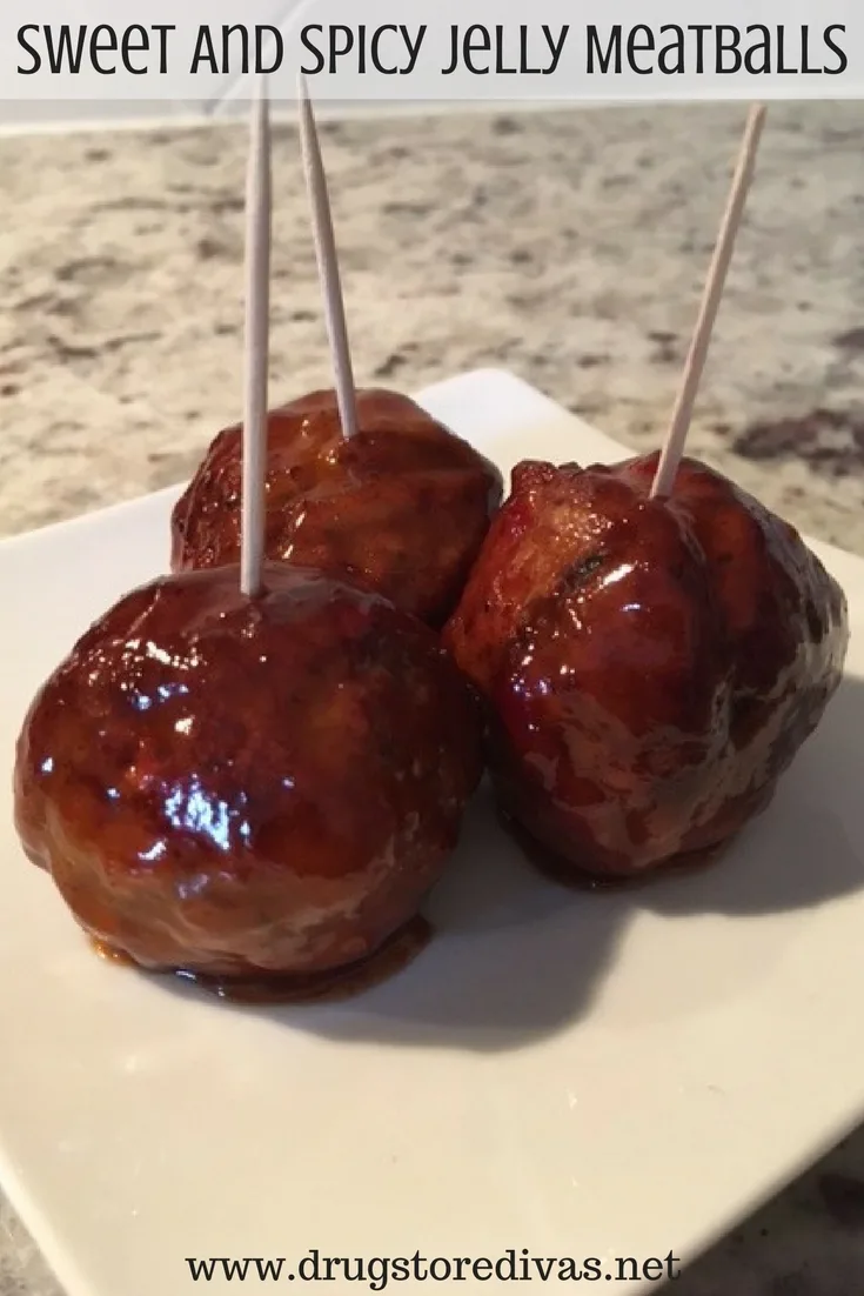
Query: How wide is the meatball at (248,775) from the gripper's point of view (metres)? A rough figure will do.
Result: 0.04 metres
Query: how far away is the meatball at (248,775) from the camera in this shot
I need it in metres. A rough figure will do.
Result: 0.19 metres
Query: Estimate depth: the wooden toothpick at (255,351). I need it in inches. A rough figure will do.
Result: 7 inches
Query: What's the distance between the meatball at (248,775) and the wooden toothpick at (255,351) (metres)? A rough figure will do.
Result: 0.04 metres
